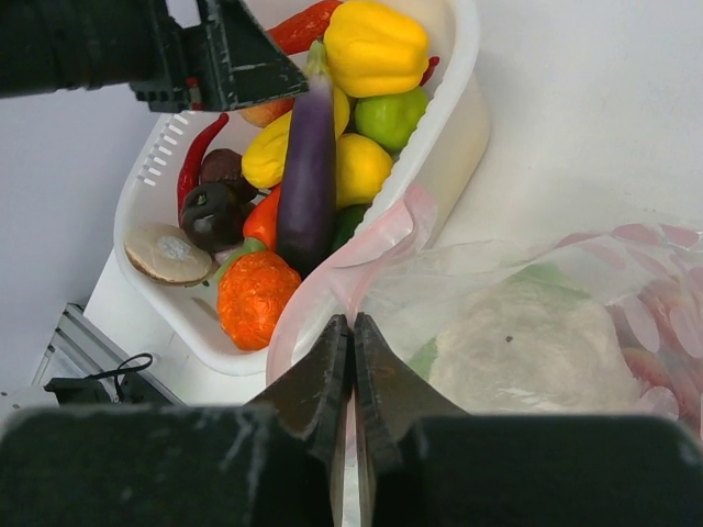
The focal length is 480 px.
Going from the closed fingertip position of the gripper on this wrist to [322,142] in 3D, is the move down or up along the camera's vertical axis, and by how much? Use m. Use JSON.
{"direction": "up", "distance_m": 0.119}

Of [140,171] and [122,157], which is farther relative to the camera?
[122,157]

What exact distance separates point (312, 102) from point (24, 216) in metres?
0.503

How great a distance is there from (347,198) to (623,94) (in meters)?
0.251

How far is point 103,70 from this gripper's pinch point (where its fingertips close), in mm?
232

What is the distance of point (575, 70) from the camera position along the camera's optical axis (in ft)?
1.366

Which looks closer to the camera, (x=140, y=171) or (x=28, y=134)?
(x=140, y=171)

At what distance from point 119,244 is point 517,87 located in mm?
404

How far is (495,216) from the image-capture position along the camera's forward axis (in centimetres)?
41.9

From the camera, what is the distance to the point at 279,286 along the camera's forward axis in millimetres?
361

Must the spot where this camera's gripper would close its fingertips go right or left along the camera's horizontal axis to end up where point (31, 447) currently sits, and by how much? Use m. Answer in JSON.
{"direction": "left", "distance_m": 0.019}

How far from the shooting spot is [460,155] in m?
0.386

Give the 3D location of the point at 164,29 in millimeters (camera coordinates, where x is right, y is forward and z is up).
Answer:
(-113, 281, 141)

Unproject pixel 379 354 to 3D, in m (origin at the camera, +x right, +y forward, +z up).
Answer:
(0.006, 0.107, -0.020)

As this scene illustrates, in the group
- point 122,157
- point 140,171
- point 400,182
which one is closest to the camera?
point 400,182

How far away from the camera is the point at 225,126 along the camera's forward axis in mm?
484

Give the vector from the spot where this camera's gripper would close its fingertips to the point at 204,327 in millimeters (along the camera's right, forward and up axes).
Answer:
(-120, 240, -35)

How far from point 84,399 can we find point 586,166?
2.005 ft

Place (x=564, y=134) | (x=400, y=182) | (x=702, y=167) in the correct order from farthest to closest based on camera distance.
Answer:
(x=564, y=134) > (x=702, y=167) > (x=400, y=182)

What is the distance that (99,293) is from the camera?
70.9 cm

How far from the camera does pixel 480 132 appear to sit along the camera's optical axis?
15.92 inches

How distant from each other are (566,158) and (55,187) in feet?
2.148

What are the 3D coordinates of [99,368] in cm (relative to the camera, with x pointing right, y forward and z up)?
(-36.4, 67.3, -15.0)

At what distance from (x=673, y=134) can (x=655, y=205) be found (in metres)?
0.060

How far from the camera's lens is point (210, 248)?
44.5cm

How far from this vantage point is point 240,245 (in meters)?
0.453

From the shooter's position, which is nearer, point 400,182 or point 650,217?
point 400,182
